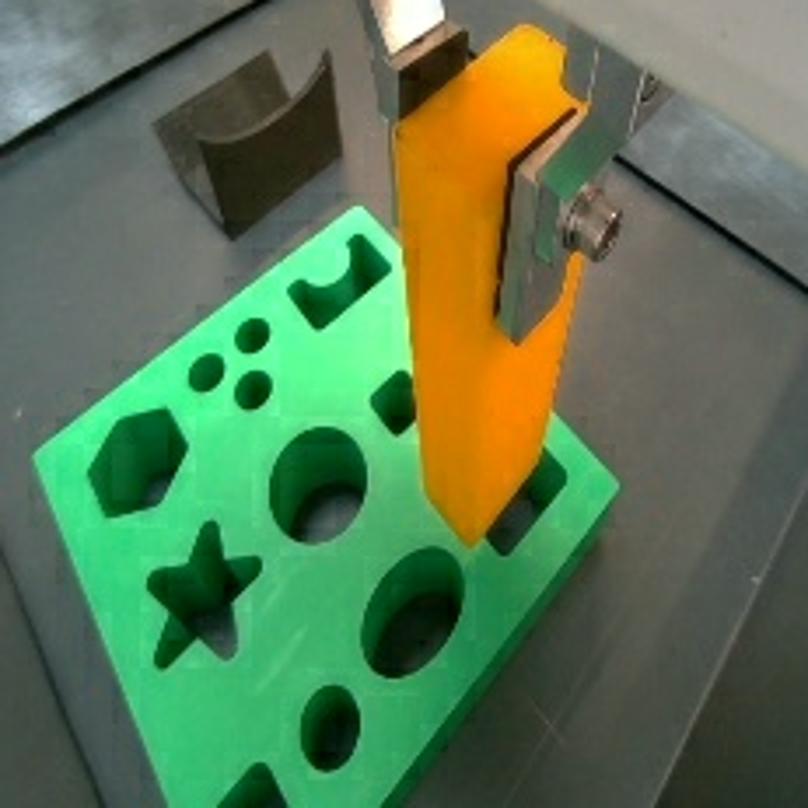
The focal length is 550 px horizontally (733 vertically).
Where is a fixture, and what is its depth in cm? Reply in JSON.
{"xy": [253, 141], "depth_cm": 42.1}
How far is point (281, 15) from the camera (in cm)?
60.7
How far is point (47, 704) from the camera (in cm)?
28.0
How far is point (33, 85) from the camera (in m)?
0.51
